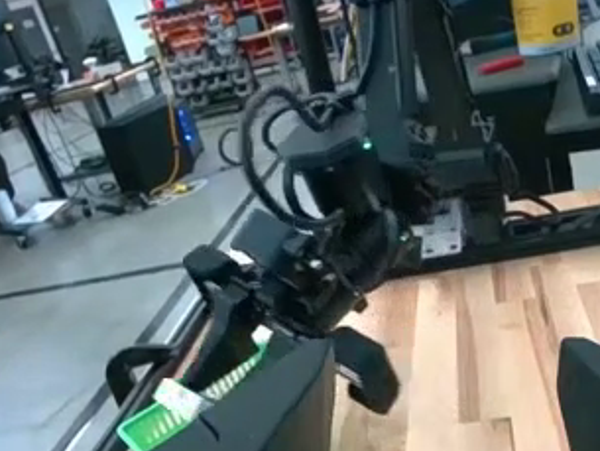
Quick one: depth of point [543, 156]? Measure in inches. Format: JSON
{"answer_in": 39.4}
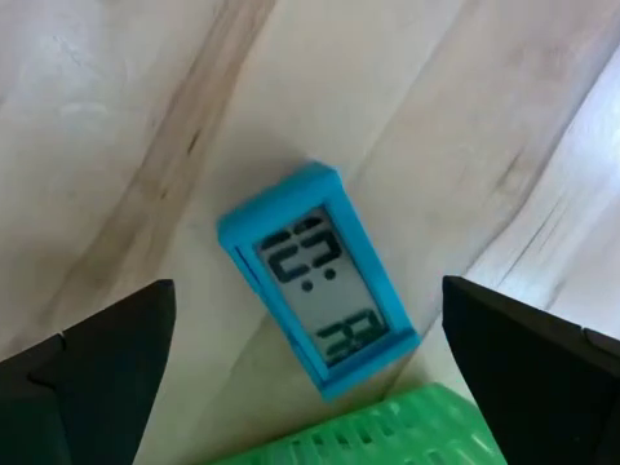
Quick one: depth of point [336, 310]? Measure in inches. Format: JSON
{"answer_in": 4.8}
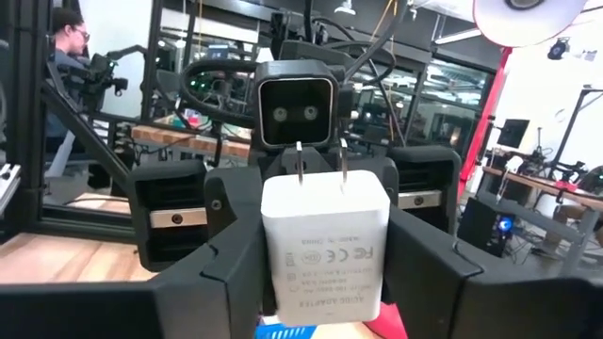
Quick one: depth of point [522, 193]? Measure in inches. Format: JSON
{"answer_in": 130.2}
